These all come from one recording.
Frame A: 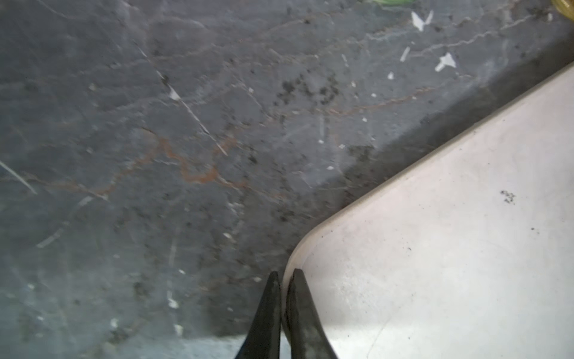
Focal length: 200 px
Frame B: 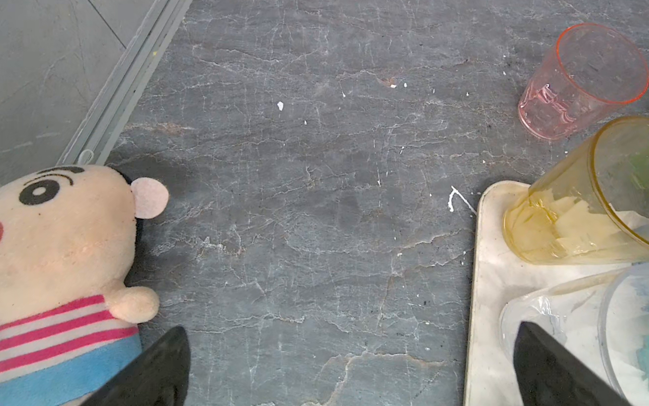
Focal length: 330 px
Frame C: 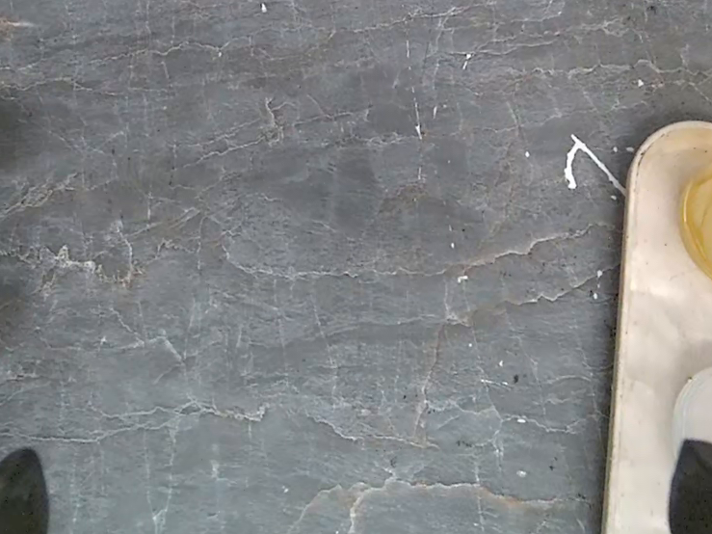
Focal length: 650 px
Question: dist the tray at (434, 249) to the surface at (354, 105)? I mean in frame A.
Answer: That's roughly 3.0 inches.

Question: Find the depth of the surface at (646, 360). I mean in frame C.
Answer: Roughly 11.4 inches.

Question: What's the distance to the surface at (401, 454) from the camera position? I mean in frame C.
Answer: 11.2 inches or so.

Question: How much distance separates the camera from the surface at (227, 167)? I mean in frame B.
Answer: That's 13.4 inches.

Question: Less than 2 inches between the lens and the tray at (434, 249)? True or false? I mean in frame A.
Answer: false

